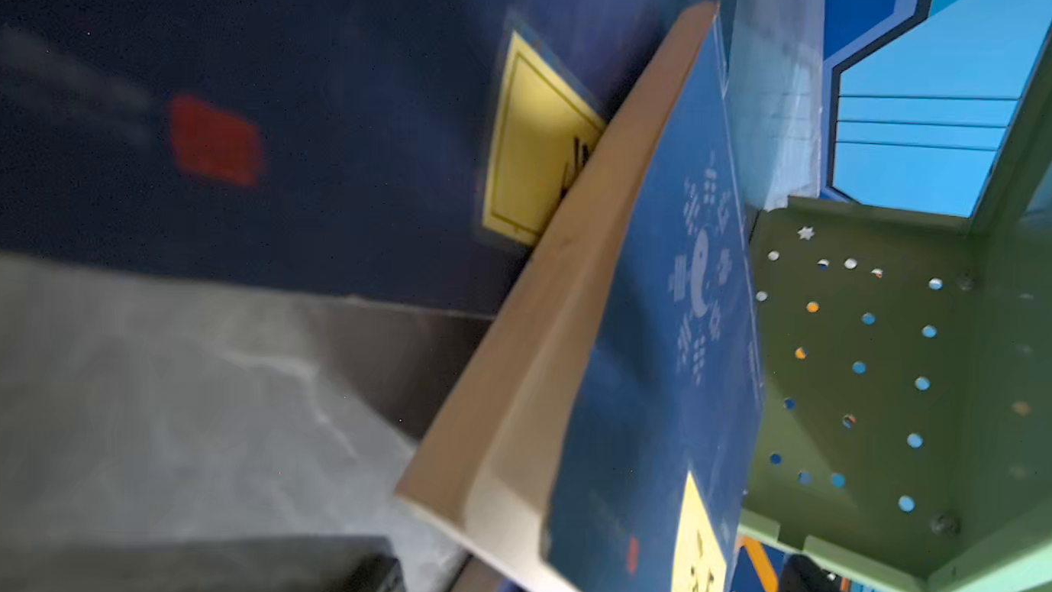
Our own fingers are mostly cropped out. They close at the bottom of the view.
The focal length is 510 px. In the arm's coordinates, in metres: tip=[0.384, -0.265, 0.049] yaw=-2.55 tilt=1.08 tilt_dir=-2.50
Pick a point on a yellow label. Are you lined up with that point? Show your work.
Yellow label: pixel (549, 125)
Going straight down, the gripper lands at: (450, 521)
Gap right in the image ≈ 0.025 m
Gap up in the image ≈ 0.073 m
Image right, in the arm's axes = (cos(yaw), sin(yaw)) = (cos(-2.55), sin(-2.55)) = (-0.830, -0.558)
Image up, in the arm's axes = (-sin(yaw), cos(yaw)) = (0.558, -0.830)
Move = gap right × image right + gap up × image up = 0.025 × (-0.830, -0.558) + 0.073 × (0.558, -0.830) = (0.020, -0.075) m
New position = tip + move = (0.384, -0.265) + (0.020, -0.075) = (0.404, -0.340) m
Length of the move = √(0.020² + (-0.075)²) = 0.078 m
Lined up (within 0.02 m)? 0.078 ≥ 0.02, so no
